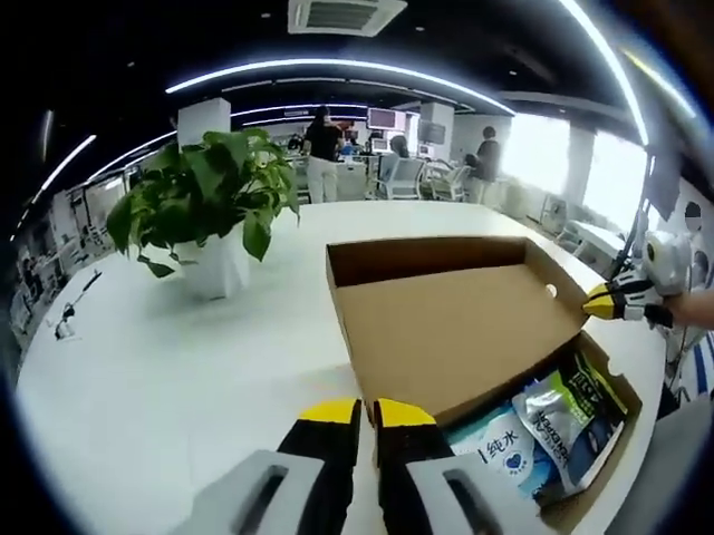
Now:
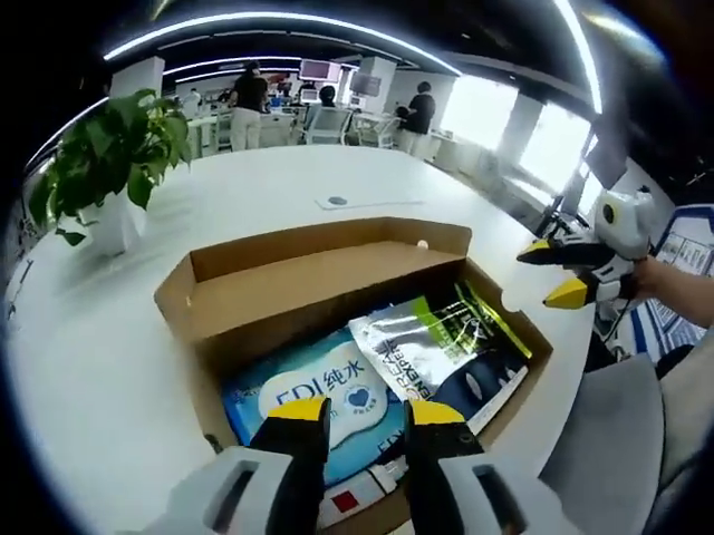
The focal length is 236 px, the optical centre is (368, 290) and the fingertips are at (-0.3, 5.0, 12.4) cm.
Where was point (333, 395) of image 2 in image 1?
[494, 461]
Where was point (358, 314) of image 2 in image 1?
[516, 391]
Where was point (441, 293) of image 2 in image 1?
[567, 366]
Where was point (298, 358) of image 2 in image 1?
[460, 431]
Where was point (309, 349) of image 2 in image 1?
[472, 423]
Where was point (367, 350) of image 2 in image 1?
[526, 422]
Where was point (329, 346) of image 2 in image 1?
[488, 419]
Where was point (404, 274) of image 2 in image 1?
[548, 354]
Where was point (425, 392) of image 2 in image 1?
[564, 451]
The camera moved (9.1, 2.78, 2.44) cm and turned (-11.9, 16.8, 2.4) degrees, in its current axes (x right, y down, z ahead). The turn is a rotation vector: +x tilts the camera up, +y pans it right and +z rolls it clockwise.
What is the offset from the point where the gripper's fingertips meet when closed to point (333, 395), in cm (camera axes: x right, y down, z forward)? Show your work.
In image 1: (494, 461)
Lens distortion: too large to triangulate
Estimated depth ≈ 16.6 cm
Right of the camera ≈ -2.7 cm
Down from the camera ≈ 8.0 cm
From the fingertips = (right, down, depth) - fingertips = (-2.7, 8.0, 16.6) - (-0.3, 5.0, 12.4) = (-2.4, 3.0, 4.2) cm
Would the fingertips close on that exact spot? no
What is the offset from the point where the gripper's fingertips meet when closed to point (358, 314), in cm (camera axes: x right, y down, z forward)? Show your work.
In image 1: (516, 391)
Lens distortion: too large to triangulate
Estimated depth ≈ 20.6 cm
Right of the camera = (x - centre x) × depth / focal length = (358 - 368) × 20.6 / 236 = -0.9 cm
Down from the camera = (y - centre y) × depth / focal length = (314 - 290) × 20.6 / 236 = 2.1 cm
From the fingertips = (right, down, depth) - fingertips = (-0.9, 2.1, 20.6) - (-0.3, 5.0, 12.4) = (-0.6, -2.9, 8.2) cm
Would the fingertips close on that exact spot? no
